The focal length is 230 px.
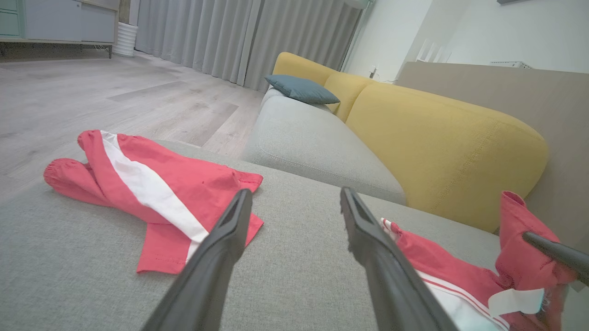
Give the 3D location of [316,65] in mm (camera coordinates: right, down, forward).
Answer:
(274, -1365, 2765)

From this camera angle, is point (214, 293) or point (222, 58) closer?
point (214, 293)

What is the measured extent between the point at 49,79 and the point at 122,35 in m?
1.563

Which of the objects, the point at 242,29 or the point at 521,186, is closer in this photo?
the point at 521,186

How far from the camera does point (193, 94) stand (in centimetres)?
217.1

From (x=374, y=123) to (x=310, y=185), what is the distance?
92.4 cm

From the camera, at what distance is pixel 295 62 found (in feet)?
8.930

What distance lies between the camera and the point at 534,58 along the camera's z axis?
1.051 meters

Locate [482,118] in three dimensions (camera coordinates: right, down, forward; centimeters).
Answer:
(56.2, -17.1, 65.6)

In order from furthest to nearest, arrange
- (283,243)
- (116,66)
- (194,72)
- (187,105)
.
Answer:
(194,72) > (116,66) > (187,105) > (283,243)

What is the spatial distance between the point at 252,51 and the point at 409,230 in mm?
3692

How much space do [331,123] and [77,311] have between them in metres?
1.211

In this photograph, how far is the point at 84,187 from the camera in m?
0.245

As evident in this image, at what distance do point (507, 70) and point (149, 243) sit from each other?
1.358m

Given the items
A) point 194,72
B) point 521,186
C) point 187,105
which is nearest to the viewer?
point 521,186

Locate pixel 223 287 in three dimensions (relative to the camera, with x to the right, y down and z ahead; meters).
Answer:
(-0.022, 0.035, 0.070)

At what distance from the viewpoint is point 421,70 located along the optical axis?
152.1 cm

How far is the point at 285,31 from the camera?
3296mm

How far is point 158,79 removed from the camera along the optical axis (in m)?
2.228

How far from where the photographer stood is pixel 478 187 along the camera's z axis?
668mm

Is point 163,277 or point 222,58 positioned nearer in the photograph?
point 163,277

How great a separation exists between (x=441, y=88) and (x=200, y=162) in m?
1.444

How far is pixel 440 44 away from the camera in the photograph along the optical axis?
66.43 inches
